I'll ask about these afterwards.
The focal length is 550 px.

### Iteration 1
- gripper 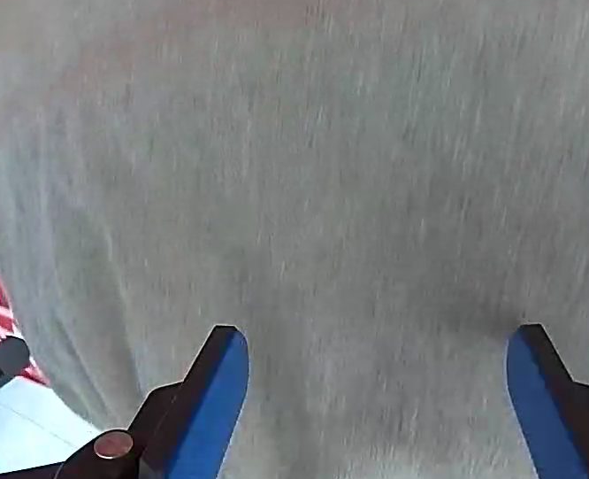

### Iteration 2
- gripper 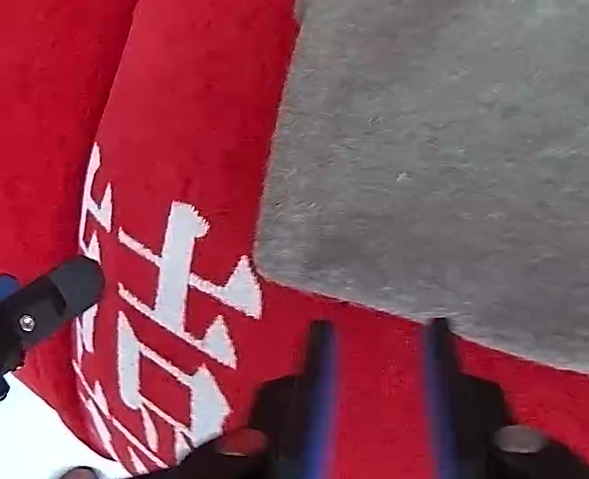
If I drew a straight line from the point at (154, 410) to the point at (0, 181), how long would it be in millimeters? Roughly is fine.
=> 220 mm.
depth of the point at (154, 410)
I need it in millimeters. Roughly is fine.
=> 261 mm.
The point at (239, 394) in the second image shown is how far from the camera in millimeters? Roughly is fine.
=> 218 mm.
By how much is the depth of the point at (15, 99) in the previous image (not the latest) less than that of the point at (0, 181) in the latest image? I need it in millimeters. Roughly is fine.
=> 95 mm.
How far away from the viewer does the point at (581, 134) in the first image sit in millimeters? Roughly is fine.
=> 102 mm.
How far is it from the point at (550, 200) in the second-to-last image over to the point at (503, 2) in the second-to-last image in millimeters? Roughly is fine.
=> 45 mm.
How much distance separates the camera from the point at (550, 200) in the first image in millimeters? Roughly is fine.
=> 110 mm.
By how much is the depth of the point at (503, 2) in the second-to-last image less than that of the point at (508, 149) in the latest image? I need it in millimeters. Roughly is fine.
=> 31 mm.
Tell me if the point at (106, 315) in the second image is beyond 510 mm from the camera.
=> No.
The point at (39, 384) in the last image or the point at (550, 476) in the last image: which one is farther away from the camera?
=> The point at (39, 384) in the last image.
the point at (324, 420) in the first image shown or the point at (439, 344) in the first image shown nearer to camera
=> The point at (439, 344) in the first image shown.
